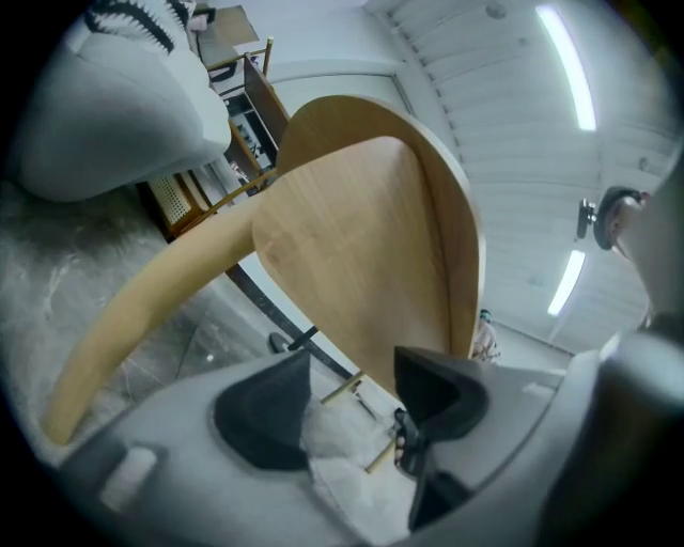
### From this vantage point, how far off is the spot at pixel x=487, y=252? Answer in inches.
87.3 inches.

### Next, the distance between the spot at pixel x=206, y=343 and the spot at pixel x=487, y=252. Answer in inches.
131.3 inches.

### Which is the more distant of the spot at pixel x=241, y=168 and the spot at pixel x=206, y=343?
The spot at pixel x=241, y=168.

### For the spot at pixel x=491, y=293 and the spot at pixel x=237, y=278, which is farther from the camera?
The spot at pixel x=491, y=293.

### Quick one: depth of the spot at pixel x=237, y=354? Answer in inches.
17.1 inches.

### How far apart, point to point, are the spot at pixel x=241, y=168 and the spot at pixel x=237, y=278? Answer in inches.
24.3 inches.

